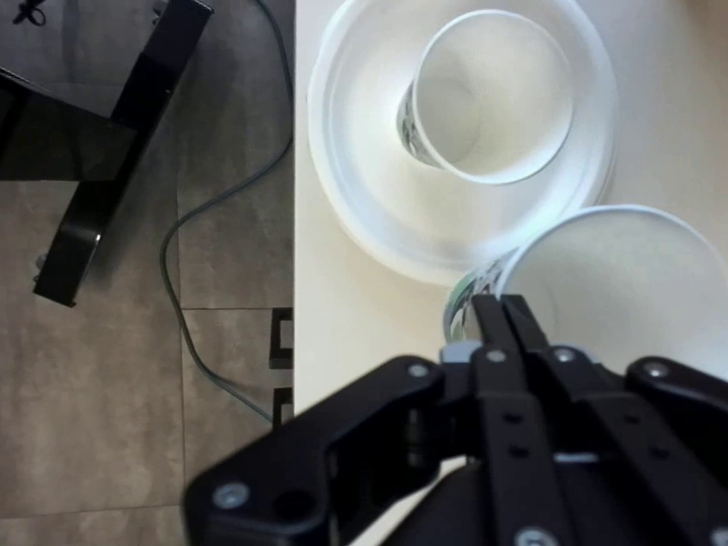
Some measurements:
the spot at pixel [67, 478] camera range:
127 cm
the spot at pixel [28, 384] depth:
122 cm
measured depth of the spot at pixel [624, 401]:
10 cm
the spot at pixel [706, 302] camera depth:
20 cm
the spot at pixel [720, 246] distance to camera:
43 cm
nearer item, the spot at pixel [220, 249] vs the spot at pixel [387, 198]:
The spot at pixel [387, 198]
